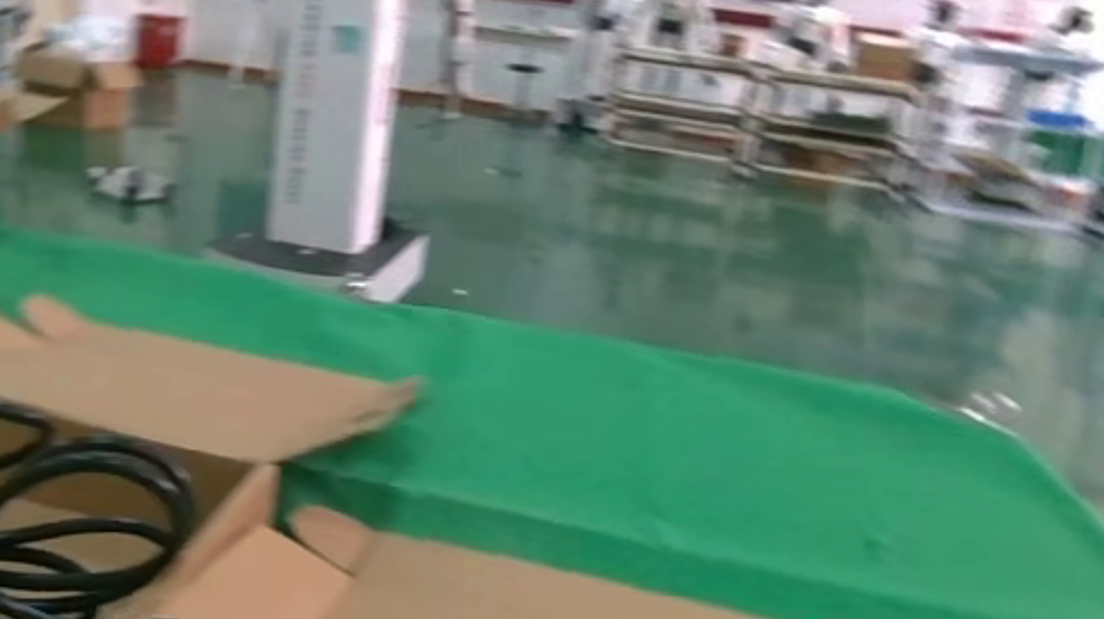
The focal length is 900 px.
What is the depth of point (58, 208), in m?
3.752
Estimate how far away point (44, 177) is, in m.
4.185
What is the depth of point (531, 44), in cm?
653.1
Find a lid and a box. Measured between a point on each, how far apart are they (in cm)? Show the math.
Lid: pixel (188, 394), depth ≈ 55.1 cm
Box: pixel (97, 90), depth ≈ 533.5 cm
Offset across the image ≈ 217.9 cm
Depth offset = 533.5 − 55.1 = 478.4 cm
Distance = √(offset across the image² + depth offset²) = √(217.9² + 478.4²) = 525.7 cm
